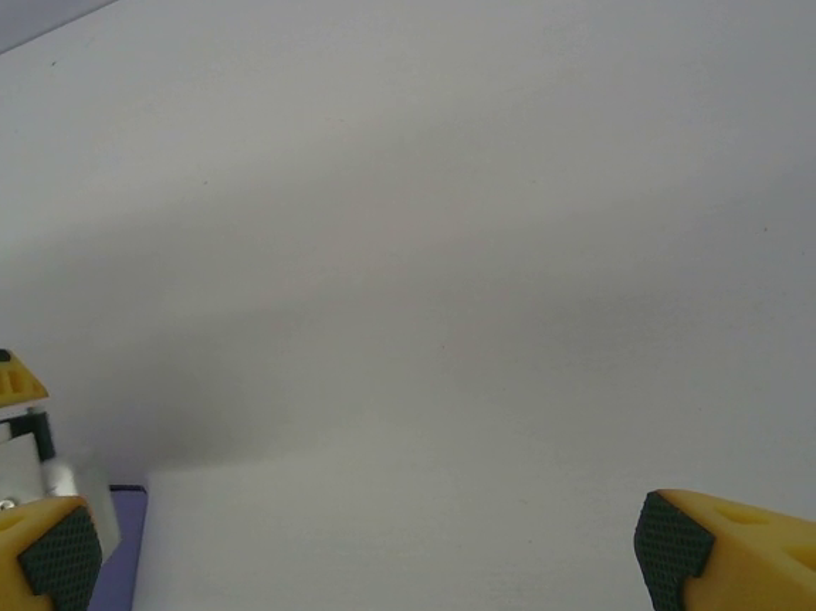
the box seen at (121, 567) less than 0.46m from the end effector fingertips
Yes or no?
Yes.

